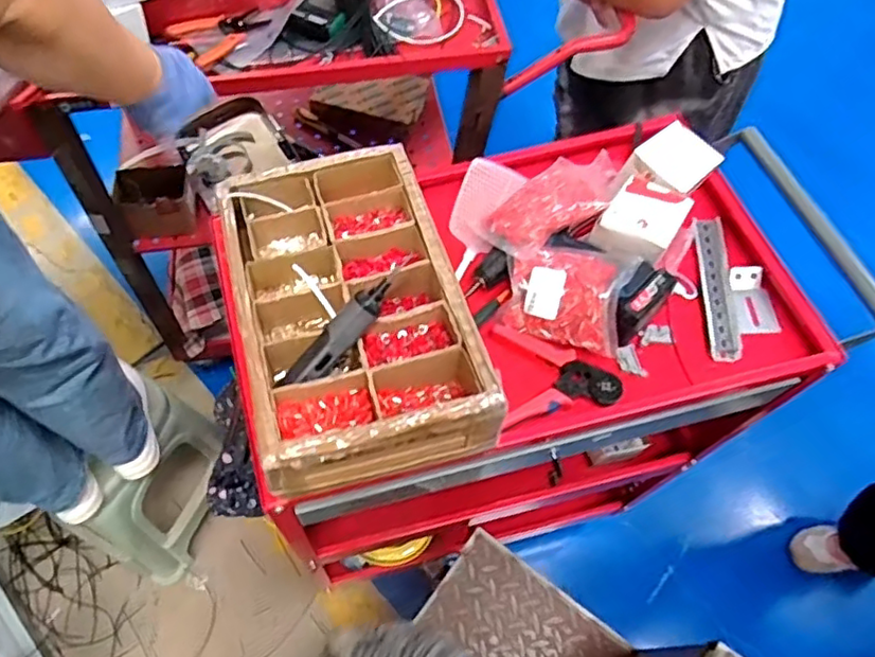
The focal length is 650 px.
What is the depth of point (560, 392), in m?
0.799
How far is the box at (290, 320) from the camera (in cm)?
76.6
